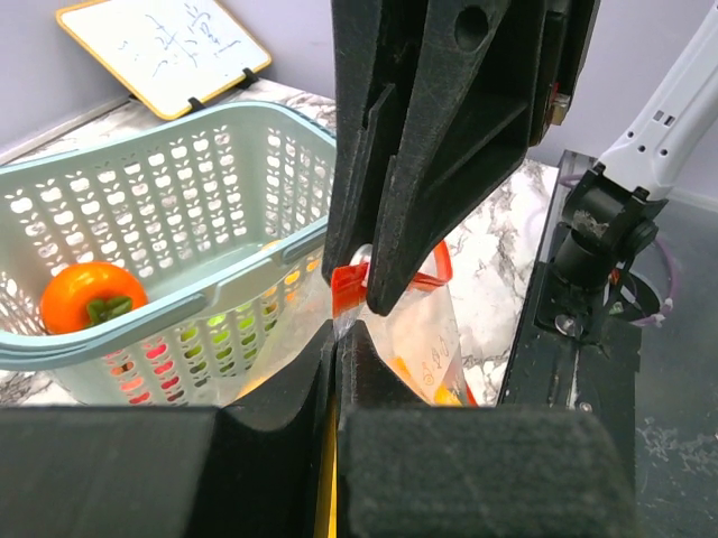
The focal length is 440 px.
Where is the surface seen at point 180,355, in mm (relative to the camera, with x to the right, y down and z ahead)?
(-128, 57, 307)

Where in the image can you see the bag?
(420, 335)

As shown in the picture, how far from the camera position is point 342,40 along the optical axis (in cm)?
11.5

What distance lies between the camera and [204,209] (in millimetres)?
458

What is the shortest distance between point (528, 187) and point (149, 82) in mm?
606

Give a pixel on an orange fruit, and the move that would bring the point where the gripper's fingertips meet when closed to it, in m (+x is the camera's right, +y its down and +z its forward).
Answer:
(91, 296), offset (-0.219, -0.001, 0.214)

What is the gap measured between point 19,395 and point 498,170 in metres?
0.441

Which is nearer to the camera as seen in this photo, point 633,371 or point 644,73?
point 633,371

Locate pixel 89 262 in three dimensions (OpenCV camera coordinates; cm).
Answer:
(-24.0, -1.1, 38.1)

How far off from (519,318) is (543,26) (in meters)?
0.416

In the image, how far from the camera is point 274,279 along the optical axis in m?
0.307

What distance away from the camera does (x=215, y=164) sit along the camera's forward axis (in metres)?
0.438

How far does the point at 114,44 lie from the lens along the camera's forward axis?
2.171 feet

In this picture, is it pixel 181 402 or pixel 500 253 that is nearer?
pixel 181 402

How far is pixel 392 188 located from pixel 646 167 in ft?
1.285

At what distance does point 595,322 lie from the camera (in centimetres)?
49.1

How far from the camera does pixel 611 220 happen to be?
0.433 meters

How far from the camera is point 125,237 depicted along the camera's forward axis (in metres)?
0.411

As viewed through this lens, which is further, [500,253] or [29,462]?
[500,253]
